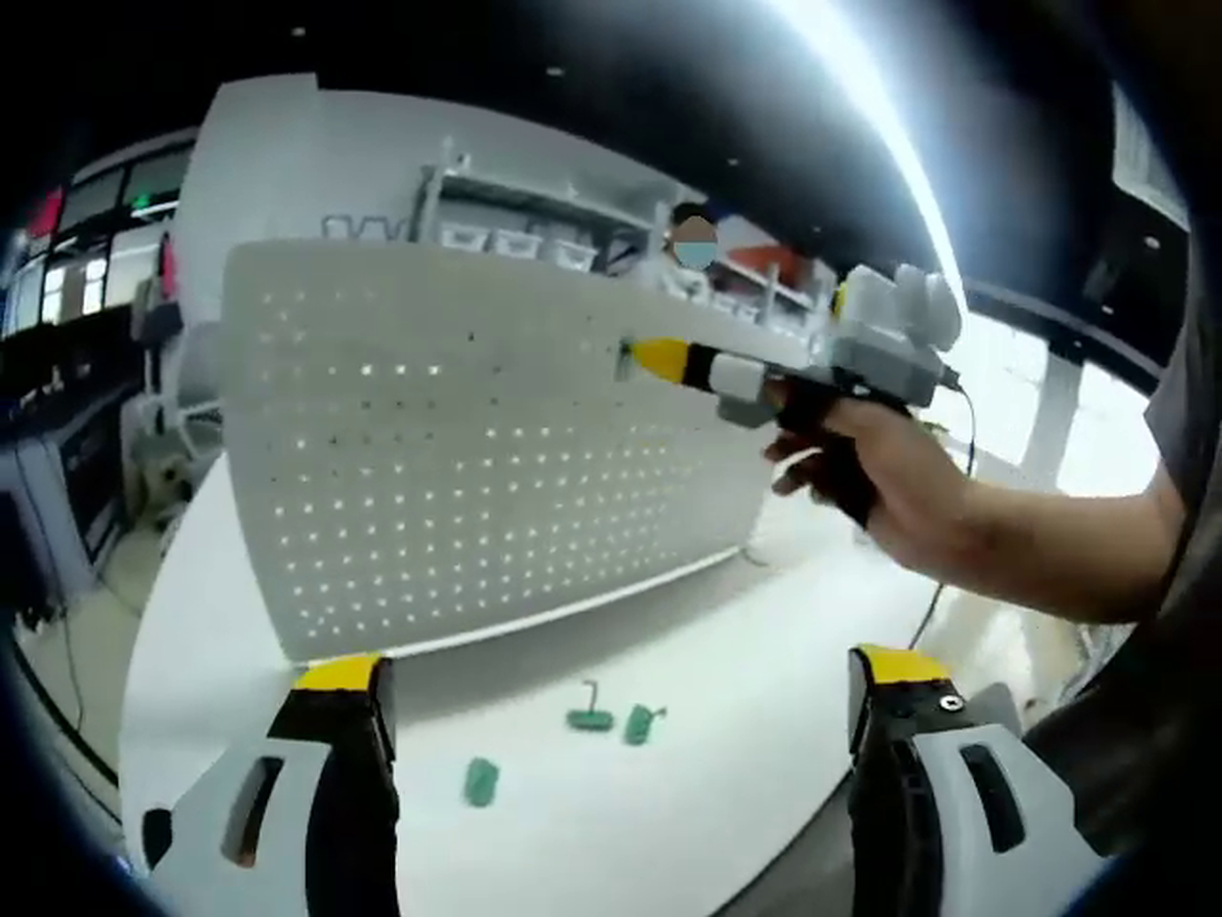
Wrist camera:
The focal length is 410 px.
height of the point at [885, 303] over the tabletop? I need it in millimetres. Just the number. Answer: 382
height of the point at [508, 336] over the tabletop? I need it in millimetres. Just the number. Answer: 312
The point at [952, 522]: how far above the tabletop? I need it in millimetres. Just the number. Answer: 293
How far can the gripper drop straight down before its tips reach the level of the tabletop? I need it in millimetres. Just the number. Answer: 246
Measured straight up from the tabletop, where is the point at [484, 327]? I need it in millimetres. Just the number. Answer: 318
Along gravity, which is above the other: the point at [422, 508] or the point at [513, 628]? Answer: point at [422, 508]
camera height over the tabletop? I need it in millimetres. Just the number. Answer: 336
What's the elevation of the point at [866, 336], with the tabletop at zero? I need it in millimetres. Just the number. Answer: 361
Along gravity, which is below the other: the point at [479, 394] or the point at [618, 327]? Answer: point at [479, 394]
